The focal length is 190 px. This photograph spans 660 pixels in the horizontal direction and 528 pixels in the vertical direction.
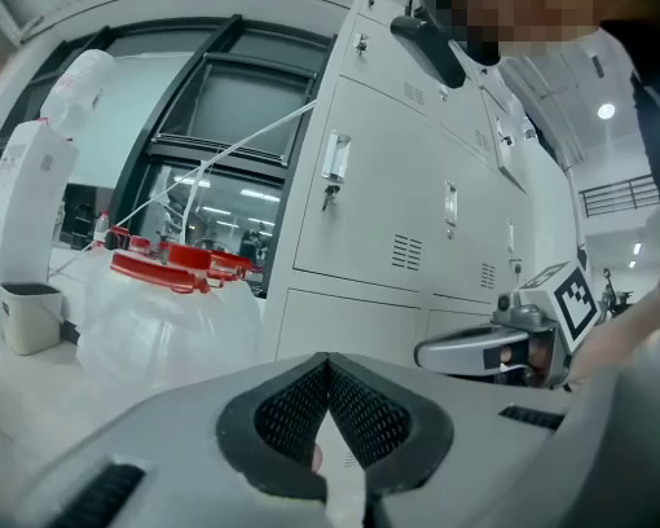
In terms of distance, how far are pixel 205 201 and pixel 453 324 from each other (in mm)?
1261

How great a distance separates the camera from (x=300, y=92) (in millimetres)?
1128

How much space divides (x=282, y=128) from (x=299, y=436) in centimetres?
136.1

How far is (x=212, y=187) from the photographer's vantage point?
98.2cm

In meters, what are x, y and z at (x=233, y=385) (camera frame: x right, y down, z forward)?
(-0.040, 0.052, 0.070)

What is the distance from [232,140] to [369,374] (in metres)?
1.367

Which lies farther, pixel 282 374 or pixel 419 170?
pixel 419 170

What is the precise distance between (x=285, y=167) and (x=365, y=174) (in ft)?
2.732

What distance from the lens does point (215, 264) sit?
0.416 metres

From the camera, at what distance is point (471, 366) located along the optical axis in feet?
0.454

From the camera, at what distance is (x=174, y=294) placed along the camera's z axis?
0.669 ft

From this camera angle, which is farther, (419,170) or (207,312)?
(419,170)

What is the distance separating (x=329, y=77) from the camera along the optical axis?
13.18 inches

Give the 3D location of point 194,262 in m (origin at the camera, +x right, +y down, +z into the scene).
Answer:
(-0.193, -0.002, 0.245)

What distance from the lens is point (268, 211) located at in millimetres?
1078

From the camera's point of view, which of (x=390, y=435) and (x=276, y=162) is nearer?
(x=390, y=435)

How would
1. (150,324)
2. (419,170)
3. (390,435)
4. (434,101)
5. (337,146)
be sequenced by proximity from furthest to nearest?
(434,101) > (419,170) > (337,146) > (150,324) > (390,435)

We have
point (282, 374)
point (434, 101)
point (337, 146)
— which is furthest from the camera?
point (434, 101)

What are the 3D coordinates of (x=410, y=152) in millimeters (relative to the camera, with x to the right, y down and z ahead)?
(184, -251, 385)

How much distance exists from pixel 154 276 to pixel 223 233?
97.3cm

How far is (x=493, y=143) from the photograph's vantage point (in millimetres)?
511

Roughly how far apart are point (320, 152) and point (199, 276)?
292 millimetres

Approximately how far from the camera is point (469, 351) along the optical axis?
0.140 metres
